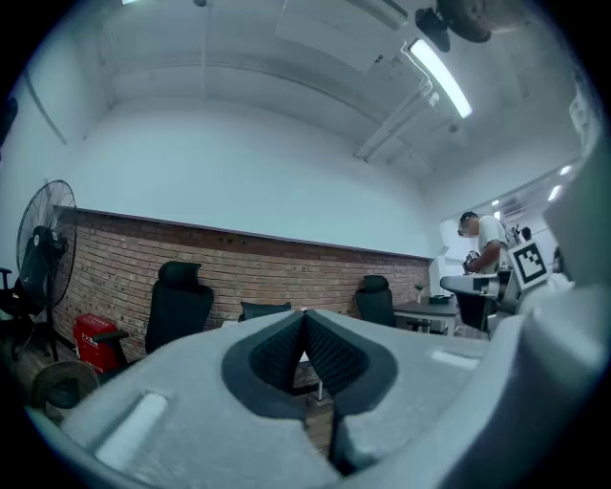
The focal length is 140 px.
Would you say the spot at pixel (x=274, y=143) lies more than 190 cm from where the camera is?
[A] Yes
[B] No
B

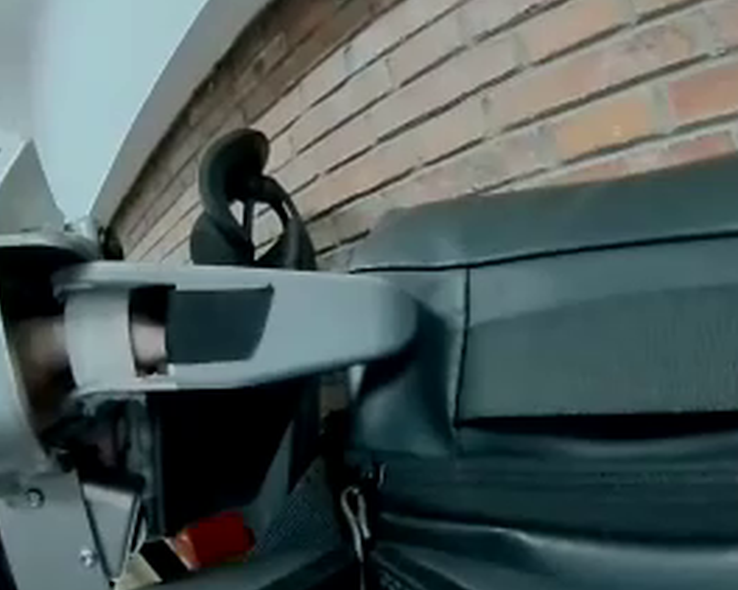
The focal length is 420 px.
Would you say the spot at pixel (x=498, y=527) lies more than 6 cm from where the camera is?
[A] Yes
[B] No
A

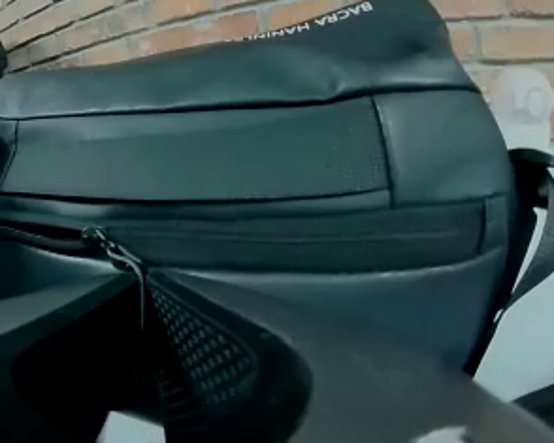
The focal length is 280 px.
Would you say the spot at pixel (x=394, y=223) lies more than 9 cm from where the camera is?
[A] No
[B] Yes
B

